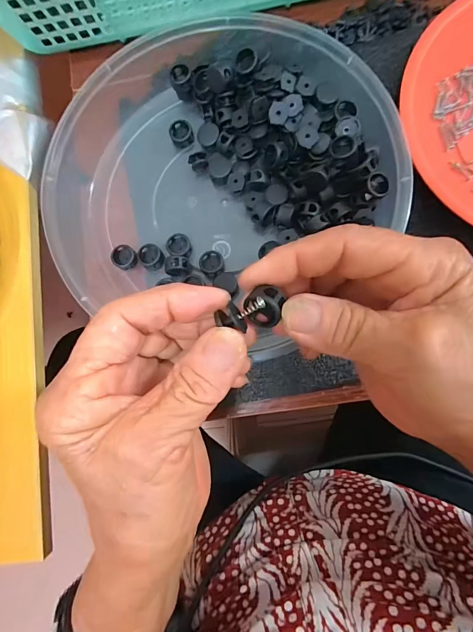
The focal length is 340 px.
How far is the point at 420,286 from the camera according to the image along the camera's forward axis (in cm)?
13.4

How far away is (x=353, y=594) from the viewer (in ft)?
0.70

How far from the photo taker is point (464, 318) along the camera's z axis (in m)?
0.13

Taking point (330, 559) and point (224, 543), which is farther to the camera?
point (224, 543)

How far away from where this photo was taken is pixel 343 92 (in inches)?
9.34

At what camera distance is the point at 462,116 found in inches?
9.64

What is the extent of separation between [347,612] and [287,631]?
0.122 ft

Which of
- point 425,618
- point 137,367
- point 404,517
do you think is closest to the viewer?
point 137,367

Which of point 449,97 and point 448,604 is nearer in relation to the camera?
point 448,604

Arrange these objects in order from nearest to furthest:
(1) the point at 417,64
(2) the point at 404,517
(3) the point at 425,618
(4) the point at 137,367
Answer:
(4) the point at 137,367, (3) the point at 425,618, (1) the point at 417,64, (2) the point at 404,517

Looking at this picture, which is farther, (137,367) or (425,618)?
(425,618)

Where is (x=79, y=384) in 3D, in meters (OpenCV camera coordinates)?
(-0.057, 0.025, 0.125)

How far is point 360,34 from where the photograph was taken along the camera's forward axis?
26.6 cm

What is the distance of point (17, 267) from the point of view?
0.906 feet

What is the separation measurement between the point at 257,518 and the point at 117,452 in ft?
0.72

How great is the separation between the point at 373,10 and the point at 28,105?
29.6 cm

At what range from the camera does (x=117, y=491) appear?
0.12 m

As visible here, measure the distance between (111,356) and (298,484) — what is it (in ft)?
0.85

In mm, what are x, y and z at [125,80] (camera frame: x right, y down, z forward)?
(-93, -197, 289)

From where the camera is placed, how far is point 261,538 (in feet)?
0.90

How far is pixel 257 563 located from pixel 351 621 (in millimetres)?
78

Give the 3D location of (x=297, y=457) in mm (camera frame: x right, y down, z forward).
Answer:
(80, 184, 449)

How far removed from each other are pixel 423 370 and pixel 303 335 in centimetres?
4.6
